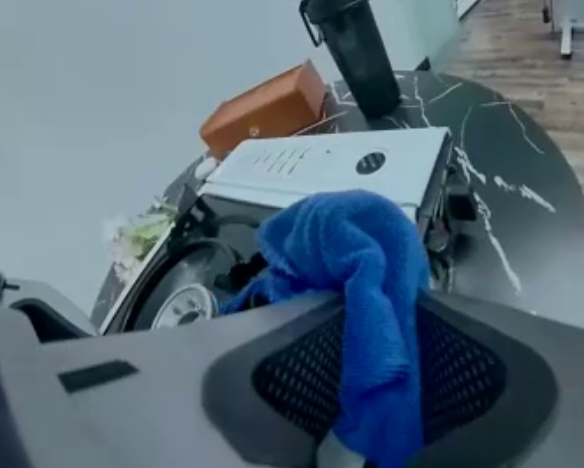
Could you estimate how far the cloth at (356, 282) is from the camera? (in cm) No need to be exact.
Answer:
~10 centimeters
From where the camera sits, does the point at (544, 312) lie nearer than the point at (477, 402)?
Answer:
Nope
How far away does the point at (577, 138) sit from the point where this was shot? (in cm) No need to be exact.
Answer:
~68 centimeters
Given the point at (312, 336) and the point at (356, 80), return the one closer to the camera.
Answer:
The point at (312, 336)
